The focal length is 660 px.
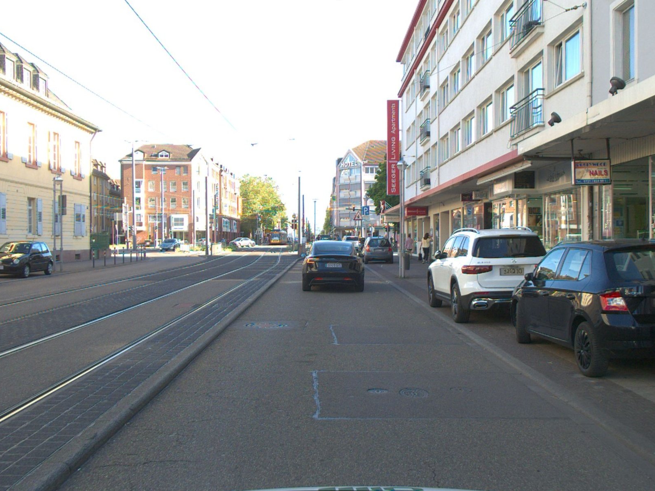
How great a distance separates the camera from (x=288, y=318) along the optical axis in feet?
41.1

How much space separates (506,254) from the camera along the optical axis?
37.5ft

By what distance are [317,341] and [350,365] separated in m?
1.78

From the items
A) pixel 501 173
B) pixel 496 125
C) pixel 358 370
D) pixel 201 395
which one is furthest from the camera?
pixel 496 125

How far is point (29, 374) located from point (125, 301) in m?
8.08

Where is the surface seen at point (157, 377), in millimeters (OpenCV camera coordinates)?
(-1757, 1304, 6883)

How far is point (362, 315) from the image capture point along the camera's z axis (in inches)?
523

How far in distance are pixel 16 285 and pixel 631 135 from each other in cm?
2034

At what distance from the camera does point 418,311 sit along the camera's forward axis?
13.9m

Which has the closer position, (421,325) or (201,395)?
(201,395)

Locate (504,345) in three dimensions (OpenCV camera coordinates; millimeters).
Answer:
(2541, 1365, 9494)

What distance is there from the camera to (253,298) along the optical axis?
15.8m

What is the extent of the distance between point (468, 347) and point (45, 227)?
3536cm

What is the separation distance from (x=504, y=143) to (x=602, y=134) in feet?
36.3

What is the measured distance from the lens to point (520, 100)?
21.9m

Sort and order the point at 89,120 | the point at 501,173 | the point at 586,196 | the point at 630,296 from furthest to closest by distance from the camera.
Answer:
the point at 89,120, the point at 501,173, the point at 586,196, the point at 630,296

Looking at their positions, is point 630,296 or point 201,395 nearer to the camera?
point 201,395

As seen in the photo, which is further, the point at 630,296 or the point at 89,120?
the point at 89,120

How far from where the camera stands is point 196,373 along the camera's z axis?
7459 mm

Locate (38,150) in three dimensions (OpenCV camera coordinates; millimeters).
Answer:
(-16627, -5205, 38267)

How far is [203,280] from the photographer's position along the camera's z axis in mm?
23191

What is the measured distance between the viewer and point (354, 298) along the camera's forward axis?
16904mm

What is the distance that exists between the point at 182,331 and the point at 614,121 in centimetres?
821
